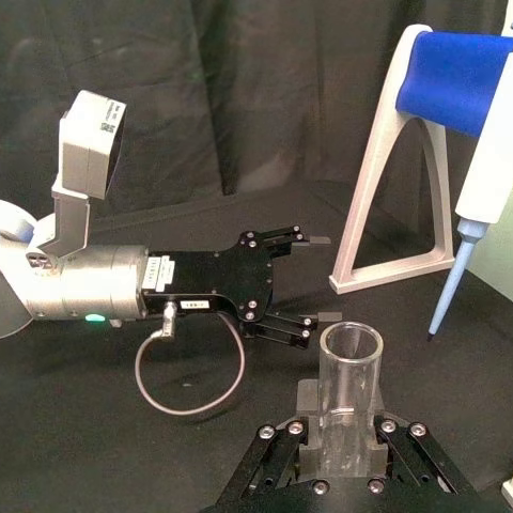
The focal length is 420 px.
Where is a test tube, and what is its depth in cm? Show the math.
Pixel: (351, 344)
Opposite edges: (319, 398), (373, 400)
Apparent size = sqrt((373 - 319)**2 + (400 - 398)**2) = 54 px
True size ~ 1.8 cm
Depth = focal length * true size / apparent size = 420 * 1.8 / 54 = 14.0 cm
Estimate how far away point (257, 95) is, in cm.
68.7
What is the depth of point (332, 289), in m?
0.50
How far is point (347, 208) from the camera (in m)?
0.70
